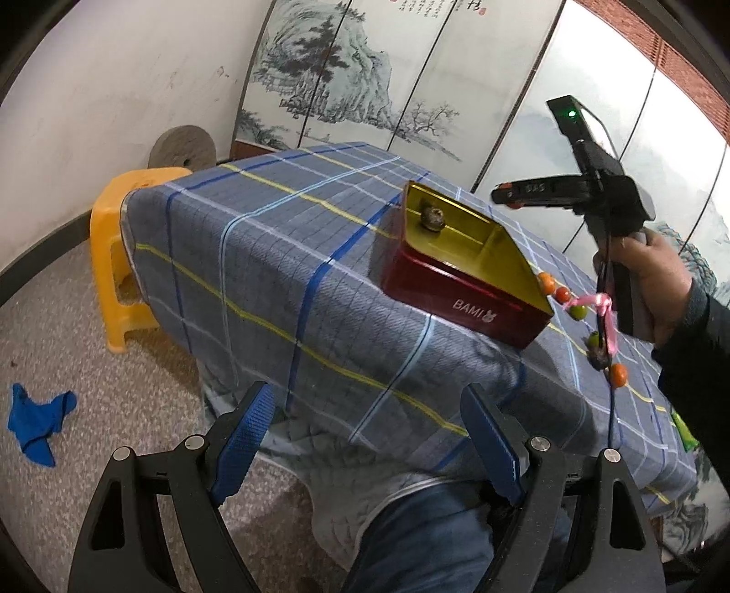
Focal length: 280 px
Prompt: What's the depth of the spot at x=271, y=346 in this frame?
Response: Roughly 301 mm.

Prompt: At what distance from the camera does the spot at x=291, y=543 appear?
Response: Roughly 490 mm from the viewpoint.

Prompt: is the camera less than 570 mm away from the spot at x=331, y=93
(Y/N)
Response: N

Prompt: Quick one: depth of the spot at x=307, y=484?
Response: I'd say 584 mm.

Prompt: Say whether the spot at x=441, y=209 is located less than 200 mm from the camera that shot this. (Y/N)
Response: N

